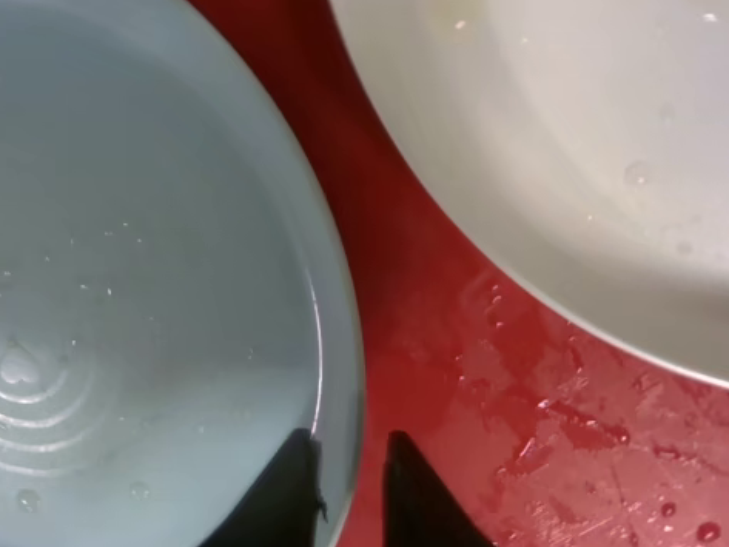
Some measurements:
Q: Distance of the point at (x=13, y=308) relative to the point at (x=529, y=476), in inches?
A: 5.1
Q: Could you tell me how far apart the point at (x=159, y=248) and the point at (x=450, y=442) really are, in inches?
A: 3.1
Q: Which object lies further away from the lens, the point at (x=706, y=231) or the point at (x=70, y=406)?
A: point at (x=70, y=406)
Q: what's the real distance the point at (x=706, y=231) to the point at (x=70, y=406)
Measure in inches.
A: 5.8
Q: distance camera the point at (x=450, y=442)
Measure in inches.
A: 4.6
Q: how far away is the point at (x=13, y=308) from the camera in this shot
Measure in inches.
A: 4.6
